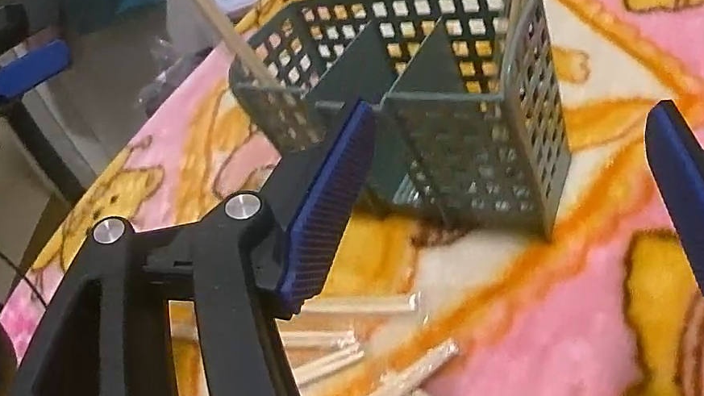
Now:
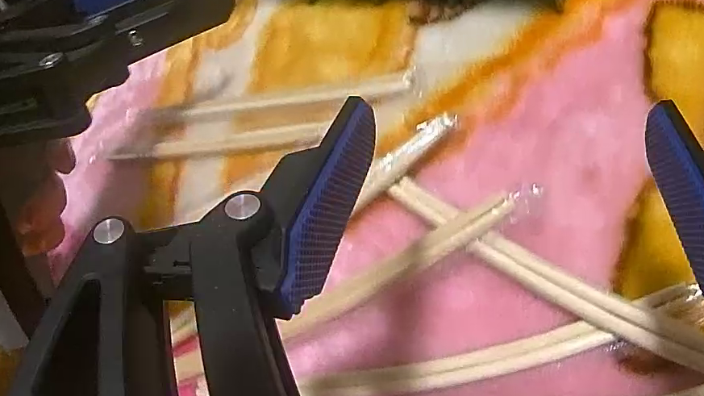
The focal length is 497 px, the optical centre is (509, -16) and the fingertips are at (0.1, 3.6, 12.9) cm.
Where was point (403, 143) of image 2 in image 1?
[414, 361]
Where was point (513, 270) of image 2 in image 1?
out of view
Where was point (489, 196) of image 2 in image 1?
out of view
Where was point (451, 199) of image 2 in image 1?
out of view
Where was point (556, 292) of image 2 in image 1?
out of view
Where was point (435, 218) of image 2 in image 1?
out of view
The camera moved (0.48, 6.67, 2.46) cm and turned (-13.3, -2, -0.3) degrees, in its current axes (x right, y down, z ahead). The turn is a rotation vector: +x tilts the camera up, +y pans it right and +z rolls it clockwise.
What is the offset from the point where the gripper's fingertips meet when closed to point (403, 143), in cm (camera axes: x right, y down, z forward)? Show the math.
Match in image 1: (414, 361)
Lens distortion: too large to triangulate
Depth by eye ≈ 19.3 cm
Right of the camera ≈ -4.3 cm
Down from the camera ≈ 6.5 cm
Offset = (right, down, depth) − fingertips = (-4.3, 6.5, 19.3) − (0.1, 3.6, 12.9) = (-4.4, 2.9, 6.4) cm
Is that point where the fingertips would close? no
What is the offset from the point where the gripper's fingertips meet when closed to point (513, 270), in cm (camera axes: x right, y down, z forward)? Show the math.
Match in image 1: out of view, so can't triangulate
Depth by eye ≈ 14.5 cm
Right of the camera ≈ 0.1 cm
Down from the camera ≈ 9.5 cm
Offset = (right, down, depth) − fingertips = (0.1, 9.5, 14.5) − (0.1, 3.6, 12.9) = (0.0, 5.9, 1.6) cm
Is that point where the fingertips would close? no
